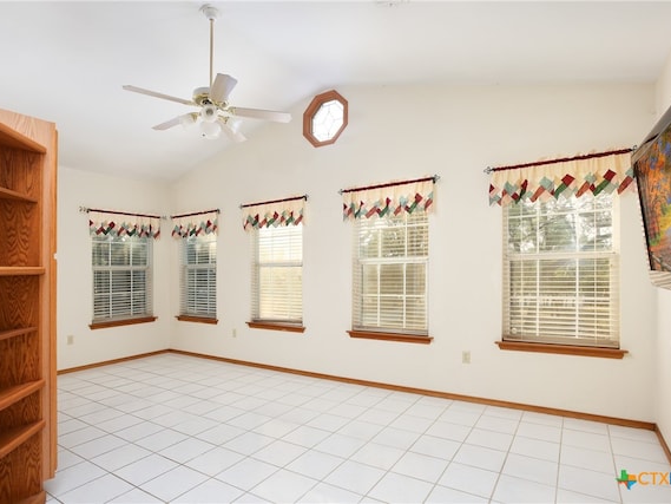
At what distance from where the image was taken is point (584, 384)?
3368mm

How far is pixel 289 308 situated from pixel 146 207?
273 cm

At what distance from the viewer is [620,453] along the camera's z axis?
278 centimetres

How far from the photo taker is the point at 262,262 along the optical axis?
5.37 meters

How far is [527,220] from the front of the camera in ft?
12.0

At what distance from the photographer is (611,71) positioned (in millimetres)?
3100

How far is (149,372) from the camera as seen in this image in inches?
201

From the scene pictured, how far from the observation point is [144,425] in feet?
11.1

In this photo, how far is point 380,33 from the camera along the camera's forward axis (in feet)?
10.3

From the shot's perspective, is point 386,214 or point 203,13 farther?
point 386,214

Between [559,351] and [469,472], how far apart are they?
147 cm

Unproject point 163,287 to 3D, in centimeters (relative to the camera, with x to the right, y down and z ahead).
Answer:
(-258, 53, 619)

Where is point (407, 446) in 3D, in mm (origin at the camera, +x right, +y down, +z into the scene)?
(515, 1391, 2932)

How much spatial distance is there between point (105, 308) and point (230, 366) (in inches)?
74.1

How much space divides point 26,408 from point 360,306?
3012 mm

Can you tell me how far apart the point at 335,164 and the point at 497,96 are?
179cm

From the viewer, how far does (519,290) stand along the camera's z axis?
3.70 m

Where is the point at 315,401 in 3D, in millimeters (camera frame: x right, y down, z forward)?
(-190, 1431, 3928)

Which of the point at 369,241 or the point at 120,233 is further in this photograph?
the point at 120,233

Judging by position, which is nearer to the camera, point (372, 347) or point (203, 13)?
point (203, 13)

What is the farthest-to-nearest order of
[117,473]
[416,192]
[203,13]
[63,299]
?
[63,299] > [416,192] > [203,13] > [117,473]

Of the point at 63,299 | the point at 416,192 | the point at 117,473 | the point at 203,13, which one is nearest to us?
the point at 117,473

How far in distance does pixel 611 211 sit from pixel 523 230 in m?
0.68
